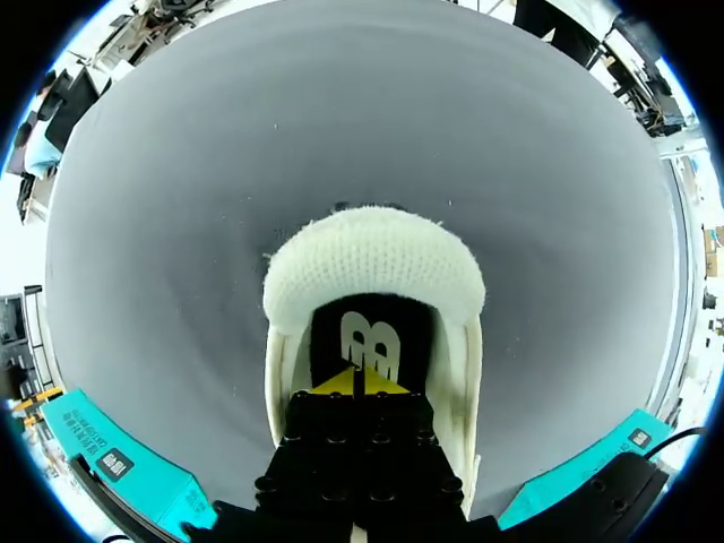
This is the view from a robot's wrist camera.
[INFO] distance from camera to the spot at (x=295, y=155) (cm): 14.8
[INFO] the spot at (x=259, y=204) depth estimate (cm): 14.9
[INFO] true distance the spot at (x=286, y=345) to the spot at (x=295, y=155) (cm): 13.2
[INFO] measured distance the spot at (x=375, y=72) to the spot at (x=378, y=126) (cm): 6.3
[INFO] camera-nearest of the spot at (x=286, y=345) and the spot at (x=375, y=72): spot at (x=286, y=345)
